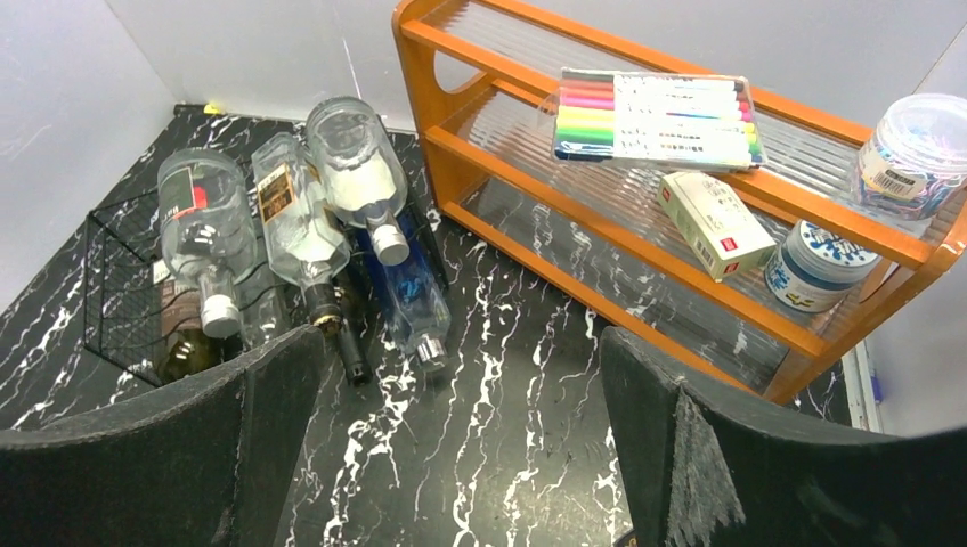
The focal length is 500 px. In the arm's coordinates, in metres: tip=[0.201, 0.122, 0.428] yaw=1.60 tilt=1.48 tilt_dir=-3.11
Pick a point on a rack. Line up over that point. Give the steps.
Rack: at (569, 215)
Spot straight below the gripper: (515, 533)
Gap right in the image ≈ 0.078 m
Gap up in the image ≈ 0.275 m
Image right, in the arm's axes = (cos(yaw), sin(yaw)) = (cos(1.60), sin(1.60)) = (-0.029, 1.000)
Image up, in the arm's axes = (-sin(yaw), cos(yaw)) = (-1.000, -0.029)
Move = gap right × image right + gap up × image up = 0.078 × (-0.029, 1.000) + 0.275 × (-1.000, -0.029) = (-0.277, 0.070) m
New position = tip + move = (0.201, 0.122) + (-0.277, 0.070) = (-0.076, 0.192) m
Distance to move = √((-0.277)² + 0.070²) = 0.286 m
Already lined up (within 0.02 m)? 0.286 ≥ 0.02, so no
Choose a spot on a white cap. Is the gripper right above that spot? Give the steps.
White cap: at (219, 310)
Spot straight below the gripper: (515, 533)
Gap right in the image ≈ -0.267 m
Gap up in the image ≈ 0.177 m
Image right, in the arm's axes = (cos(yaw), sin(yaw)) = (cos(1.60), sin(1.60)) = (-0.029, 1.000)
Image up, in the arm's axes = (-sin(yaw), cos(yaw)) = (-1.000, -0.029)
Move = gap right × image right + gap up × image up = -0.267 × (-0.029, 1.000) + 0.177 × (-1.000, -0.029) = (-0.169, -0.272) m
New position = tip + move = (0.201, 0.122) + (-0.169, -0.272) = (0.032, -0.150) m
Distance to move = √((-0.169)² + (-0.272)²) = 0.320 m
Lined up (within 0.02 m)? 0.320 ≥ 0.02, so no
